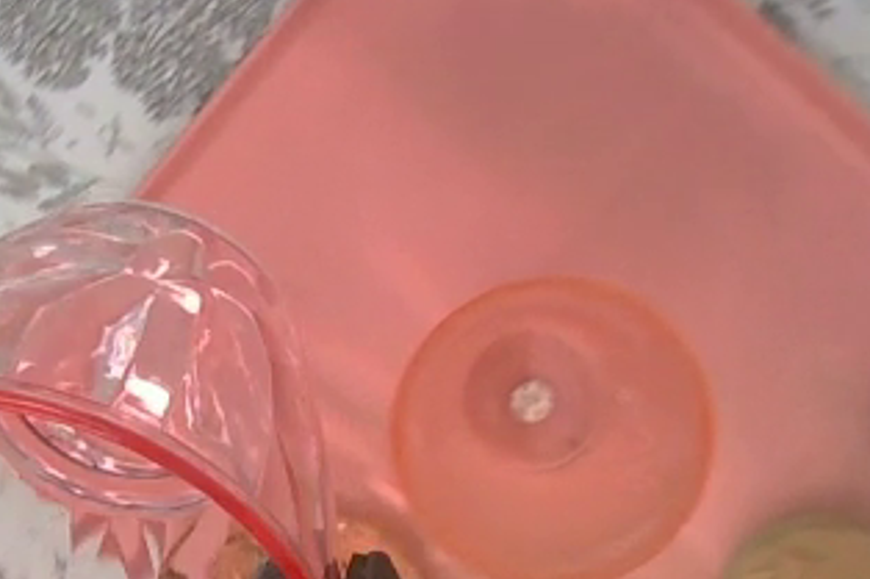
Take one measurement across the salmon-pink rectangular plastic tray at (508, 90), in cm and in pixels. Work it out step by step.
Actual size ≈ 19.8 cm
Edge pixels: (397, 538), (819, 76)
Apparent size = √((819 − 397)² + (538 − 76)²) = 626 px
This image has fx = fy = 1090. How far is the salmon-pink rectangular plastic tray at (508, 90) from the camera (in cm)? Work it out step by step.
Distance from the camera = focal length × actual size / apparent size = 1090 × 19.8 / 626 = 34.5 cm
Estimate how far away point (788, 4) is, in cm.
33.7
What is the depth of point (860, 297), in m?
0.344
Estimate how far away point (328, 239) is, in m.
0.360
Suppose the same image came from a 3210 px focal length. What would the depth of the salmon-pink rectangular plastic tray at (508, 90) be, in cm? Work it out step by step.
Distance from the camera = focal length × actual size / apparent size = 3210 × 19.8 / 626 = 101.5 cm
